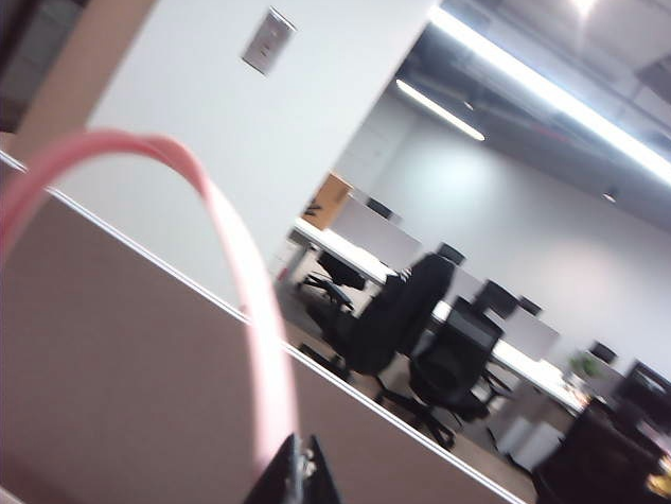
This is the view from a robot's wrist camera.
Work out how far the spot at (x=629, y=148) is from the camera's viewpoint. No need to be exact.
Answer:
389 centimeters
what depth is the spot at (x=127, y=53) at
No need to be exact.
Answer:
166 centimeters
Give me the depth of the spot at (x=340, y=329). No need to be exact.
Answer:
291 centimeters
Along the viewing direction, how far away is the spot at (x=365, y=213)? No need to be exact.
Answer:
413 centimeters
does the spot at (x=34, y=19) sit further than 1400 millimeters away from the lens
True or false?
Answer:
true
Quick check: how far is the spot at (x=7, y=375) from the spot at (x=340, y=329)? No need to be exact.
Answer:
243 centimeters
